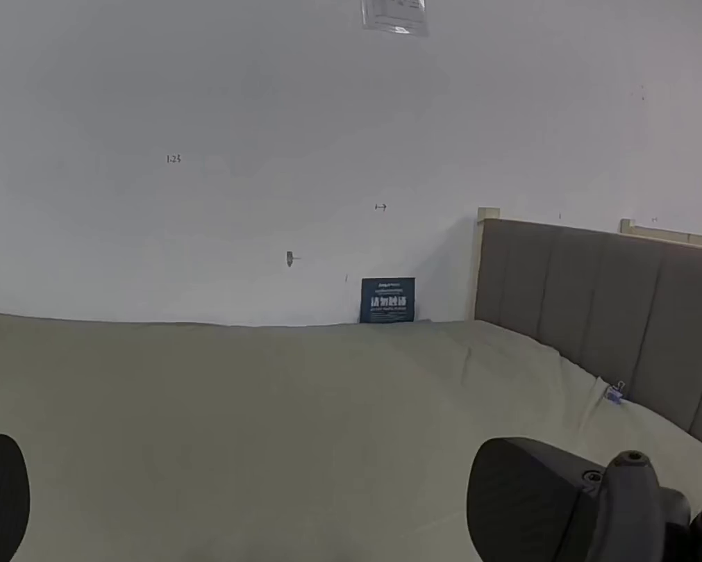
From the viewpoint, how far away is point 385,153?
1.14m

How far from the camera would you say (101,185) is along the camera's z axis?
927mm

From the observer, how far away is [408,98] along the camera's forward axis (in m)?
1.13

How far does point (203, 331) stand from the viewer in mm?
982

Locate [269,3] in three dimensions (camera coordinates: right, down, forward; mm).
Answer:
(-199, -817, 954)

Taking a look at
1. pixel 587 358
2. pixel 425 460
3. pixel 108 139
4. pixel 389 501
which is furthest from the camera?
pixel 108 139

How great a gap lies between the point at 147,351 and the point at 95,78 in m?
0.80

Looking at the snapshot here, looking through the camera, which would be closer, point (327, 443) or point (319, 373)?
point (327, 443)

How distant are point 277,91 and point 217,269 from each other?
0.54 meters

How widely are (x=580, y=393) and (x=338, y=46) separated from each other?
3.513 feet

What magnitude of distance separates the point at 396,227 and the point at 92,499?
1.04 meters

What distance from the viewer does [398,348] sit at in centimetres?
94.8

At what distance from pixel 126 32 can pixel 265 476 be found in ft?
3.85

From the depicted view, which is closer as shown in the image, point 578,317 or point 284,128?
point 578,317

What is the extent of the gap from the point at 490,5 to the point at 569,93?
1.448 feet

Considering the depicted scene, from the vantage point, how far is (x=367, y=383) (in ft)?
2.47

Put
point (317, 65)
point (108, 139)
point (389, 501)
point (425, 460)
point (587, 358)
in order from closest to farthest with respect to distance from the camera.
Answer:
point (389, 501), point (425, 460), point (587, 358), point (108, 139), point (317, 65)

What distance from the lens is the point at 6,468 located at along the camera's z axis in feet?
0.18

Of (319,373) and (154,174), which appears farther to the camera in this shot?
(154,174)

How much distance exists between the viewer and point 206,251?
1.05m

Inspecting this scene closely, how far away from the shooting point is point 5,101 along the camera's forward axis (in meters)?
0.77

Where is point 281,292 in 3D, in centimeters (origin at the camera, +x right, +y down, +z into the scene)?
(-20.0, 3.5, 113.5)

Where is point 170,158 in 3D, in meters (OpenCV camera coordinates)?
(-0.491, -0.341, 0.970)
